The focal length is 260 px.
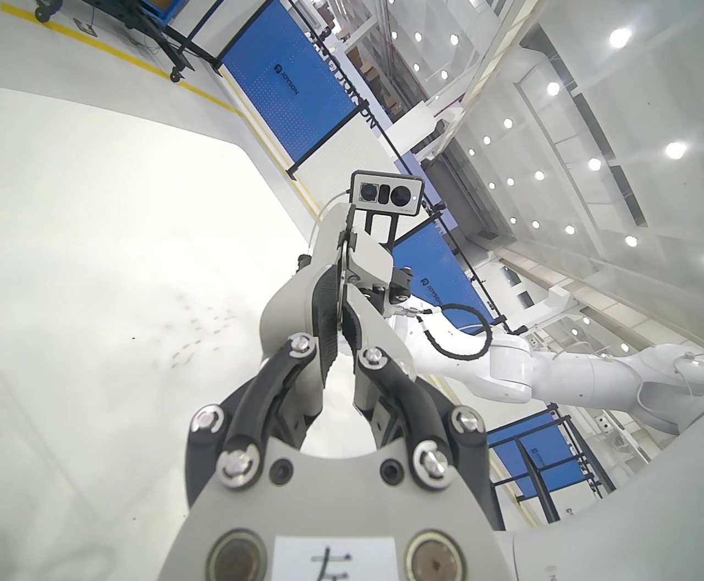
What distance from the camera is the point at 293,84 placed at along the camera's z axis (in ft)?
9.029

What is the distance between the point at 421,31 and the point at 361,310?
23.959 ft

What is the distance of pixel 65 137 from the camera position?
0.838ft

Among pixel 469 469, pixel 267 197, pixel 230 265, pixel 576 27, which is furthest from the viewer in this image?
pixel 576 27

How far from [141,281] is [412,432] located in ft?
0.977

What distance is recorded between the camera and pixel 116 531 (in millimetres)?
157

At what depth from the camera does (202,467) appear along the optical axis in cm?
6.3

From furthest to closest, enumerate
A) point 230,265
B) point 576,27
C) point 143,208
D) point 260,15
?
point 576,27 → point 260,15 → point 230,265 → point 143,208

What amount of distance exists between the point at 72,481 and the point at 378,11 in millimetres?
7712

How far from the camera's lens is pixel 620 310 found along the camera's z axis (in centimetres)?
418.5

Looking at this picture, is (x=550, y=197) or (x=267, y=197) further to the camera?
(x=550, y=197)

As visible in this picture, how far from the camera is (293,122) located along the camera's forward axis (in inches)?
114.57

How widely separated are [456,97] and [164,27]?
4741 mm

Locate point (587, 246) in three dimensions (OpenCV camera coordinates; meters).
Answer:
(4.939, -0.893, 5.026)

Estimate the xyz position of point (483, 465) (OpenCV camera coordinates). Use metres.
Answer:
(0.036, 0.045, 0.065)

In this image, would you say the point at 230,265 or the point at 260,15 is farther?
the point at 260,15

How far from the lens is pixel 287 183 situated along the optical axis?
2.903 metres

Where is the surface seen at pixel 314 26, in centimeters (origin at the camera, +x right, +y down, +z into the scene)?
(-28.8, -278.2, 260.2)

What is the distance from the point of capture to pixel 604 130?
3.434 m

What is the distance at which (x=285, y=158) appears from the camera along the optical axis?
3079 millimetres

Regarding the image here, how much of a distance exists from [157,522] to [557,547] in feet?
1.443

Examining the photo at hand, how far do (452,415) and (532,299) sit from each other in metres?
6.830

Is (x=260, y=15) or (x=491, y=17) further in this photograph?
(x=491, y=17)
